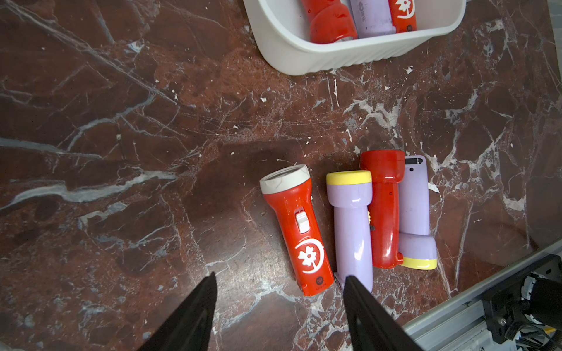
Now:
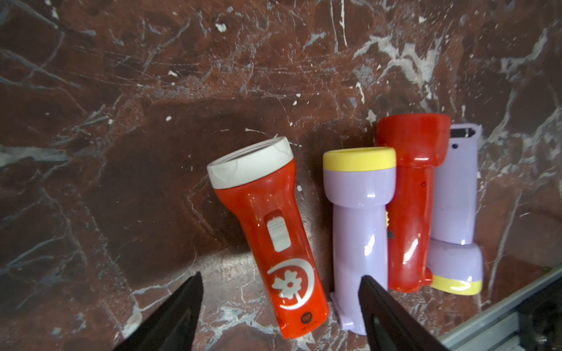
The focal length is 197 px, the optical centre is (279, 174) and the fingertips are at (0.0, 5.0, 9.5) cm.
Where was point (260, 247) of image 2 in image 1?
[290, 231]
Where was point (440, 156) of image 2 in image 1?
[399, 176]
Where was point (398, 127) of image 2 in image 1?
[373, 158]
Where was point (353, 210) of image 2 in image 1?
[346, 209]
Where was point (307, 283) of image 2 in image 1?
[319, 256]
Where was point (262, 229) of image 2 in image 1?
[292, 219]
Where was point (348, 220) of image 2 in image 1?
[343, 216]
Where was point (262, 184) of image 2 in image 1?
[292, 192]
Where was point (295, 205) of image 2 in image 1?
[311, 205]
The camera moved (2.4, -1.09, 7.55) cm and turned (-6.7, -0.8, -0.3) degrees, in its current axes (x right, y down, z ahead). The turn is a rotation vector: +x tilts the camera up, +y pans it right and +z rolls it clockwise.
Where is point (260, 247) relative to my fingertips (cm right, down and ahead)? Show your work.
Match in image 1: (290, 231)
Lens distortion: small
Corrected for the turn = (290, 231) rotated by (6.7, 0.8, 0.3) degrees = (292, 207)
Disparity in y = 207 - 247 = -40 px
Pixels from centre = 207 - 174 = 33 px
Depth = (focal length × move down - pixels from centre × move ahead) / disparity = (197 × (-1.09) - 33 × 7.55) / (-40) = (-214.73 - 249.15) / (-40) = -463.88 / (-40) = 11.6 cm
Right of the camera ≈ -1.1 cm
Down from the camera ≈ 4.0 cm
Offset = (right, down, depth) - fingertips = (-1.1, 4.0, 11.6) - (0.0, 5.0, 9.5) = (-1.1, -1.0, 2.1) cm
Would closing now pinch that exact spot? no
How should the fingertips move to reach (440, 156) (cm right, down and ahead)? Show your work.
Match in image 1: (399, 176)
Lens distortion: small
Corrected for the turn = (399, 176) rotated by (6.7, 0.8, 0.3) degrees = (404, 153)
Disparity in x = 404 - 440 = -36 px
Pixels from centre = 404 - 279 = 125 px
Depth = (focal length × move right - pixels from centre × move ahead) / disparity = (197 × 2.4 - 125 × 7.55) / (-36) = (472.8 - 943.75) / (-36) = -470.95 / (-36) = 13.1 cm
Right of the camera = (x - centre x) × depth / focal length = (440 - 279) × 13.1 / 197 = 10.7 cm
Down from the camera = (y - centre y) × depth / focal length = (156 - 174) × 13.1 / 197 = -1.2 cm
Offset = (right, down, depth) - fingertips = (10.7, -1.2, 13.1) - (0.0, 5.0, 9.5) = (10.7, -6.2, 3.6) cm
Would closing now pinch that exact spot? no
